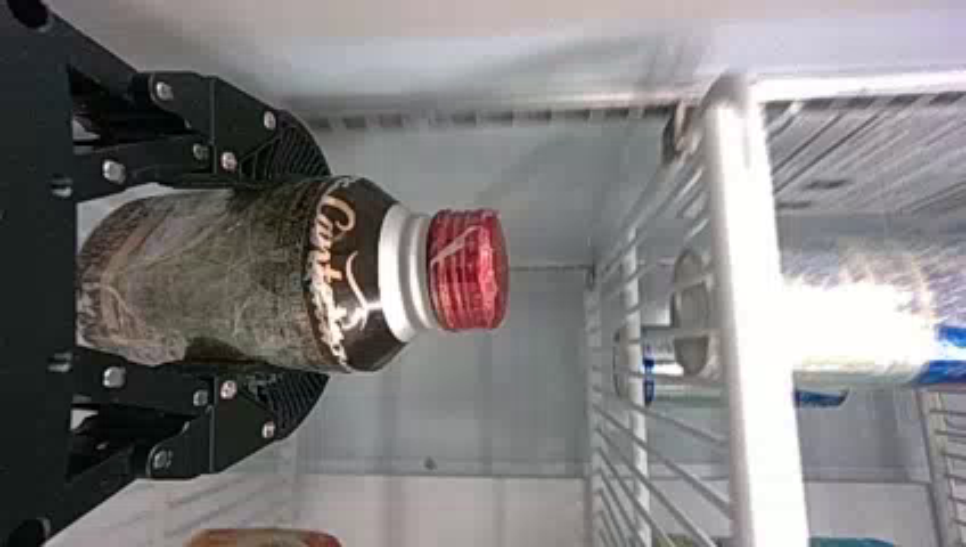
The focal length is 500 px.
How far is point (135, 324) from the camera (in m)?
0.14
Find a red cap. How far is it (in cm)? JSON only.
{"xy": [468, 270], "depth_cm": 13.0}
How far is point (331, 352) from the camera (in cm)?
12.9
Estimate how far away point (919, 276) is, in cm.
15.2
